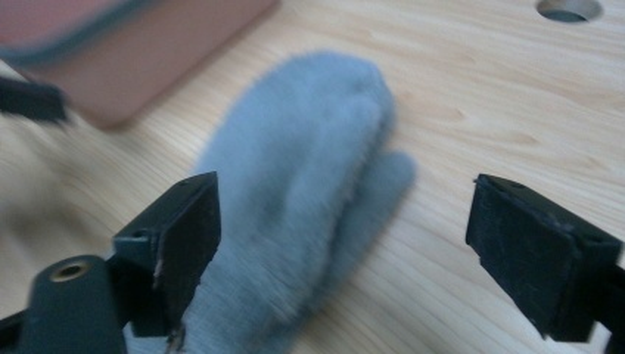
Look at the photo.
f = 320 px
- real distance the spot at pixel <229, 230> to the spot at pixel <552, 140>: 217 mm
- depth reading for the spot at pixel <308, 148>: 200 mm
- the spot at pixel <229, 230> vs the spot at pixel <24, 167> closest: The spot at pixel <229, 230>
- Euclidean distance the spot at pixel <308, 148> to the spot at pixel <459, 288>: 116 mm
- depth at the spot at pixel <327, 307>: 176 mm
